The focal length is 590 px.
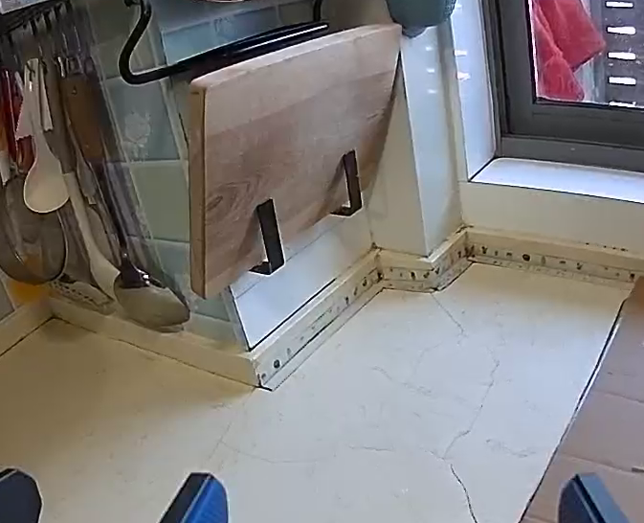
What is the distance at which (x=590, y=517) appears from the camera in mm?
91

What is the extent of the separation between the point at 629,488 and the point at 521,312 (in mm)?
308

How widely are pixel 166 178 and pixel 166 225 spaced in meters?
0.063

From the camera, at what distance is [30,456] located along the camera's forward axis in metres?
0.635

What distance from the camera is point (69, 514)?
1.766ft

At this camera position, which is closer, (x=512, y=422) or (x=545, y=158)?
(x=512, y=422)

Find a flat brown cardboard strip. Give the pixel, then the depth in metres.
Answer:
[640, 444], 0.457 metres

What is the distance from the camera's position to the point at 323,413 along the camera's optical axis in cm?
61.0

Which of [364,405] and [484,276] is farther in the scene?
[484,276]

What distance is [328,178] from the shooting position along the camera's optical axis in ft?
2.185

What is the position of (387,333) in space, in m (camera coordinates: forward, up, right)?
(0.716, -0.089, 0.080)

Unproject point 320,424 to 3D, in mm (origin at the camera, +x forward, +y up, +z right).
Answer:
(594, -170, -4)

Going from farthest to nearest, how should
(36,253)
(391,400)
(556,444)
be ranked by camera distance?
(36,253) > (391,400) > (556,444)

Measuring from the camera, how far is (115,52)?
559mm

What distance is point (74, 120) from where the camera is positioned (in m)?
0.594

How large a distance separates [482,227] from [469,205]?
0.038 meters

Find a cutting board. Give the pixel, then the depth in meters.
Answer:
[286, 157], 0.572 meters

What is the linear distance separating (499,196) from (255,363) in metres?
0.408

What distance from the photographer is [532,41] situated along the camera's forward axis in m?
0.809

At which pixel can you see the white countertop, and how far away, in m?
(353, 435), 0.570 m
